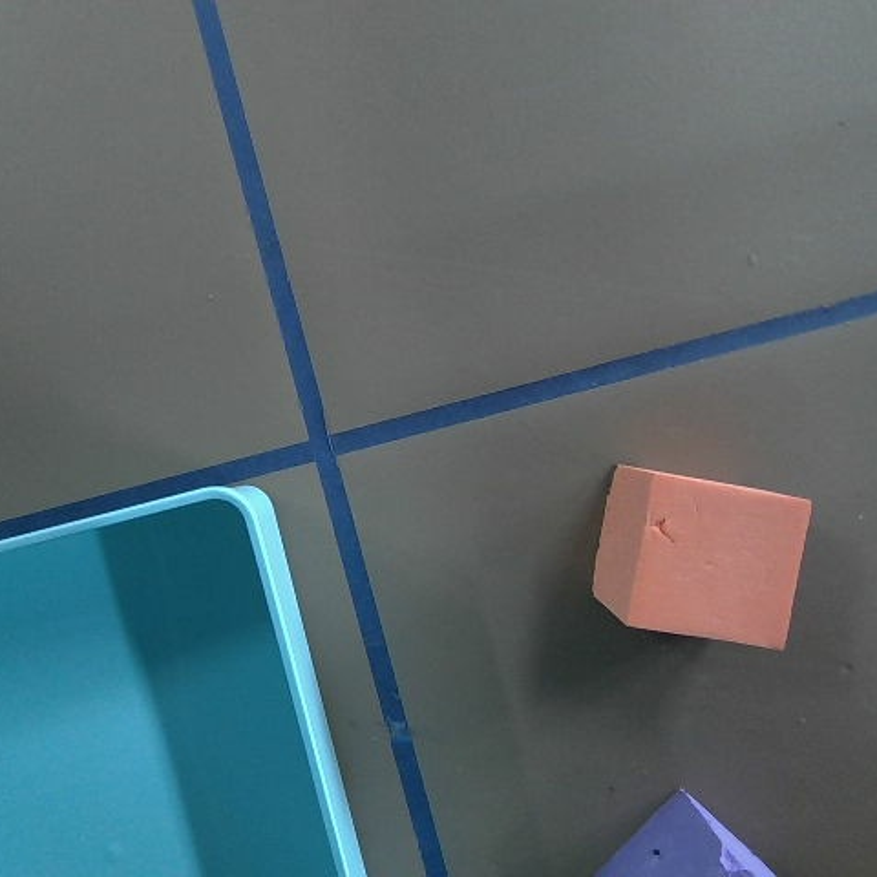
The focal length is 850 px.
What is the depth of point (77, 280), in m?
0.381
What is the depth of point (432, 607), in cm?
38.9
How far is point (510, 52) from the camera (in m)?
0.374
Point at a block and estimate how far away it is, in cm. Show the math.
Pixel: (698, 558)
Opposite edges: (599, 540), (797, 576)
Apparent span = sqrt((797 - 599)^2 + (576 - 540)^2) = 201 px
Actual span ≈ 8.0 cm
Depth = focal length * actual span / apparent span = 850 * 8.0 / 201 = 33.8 cm
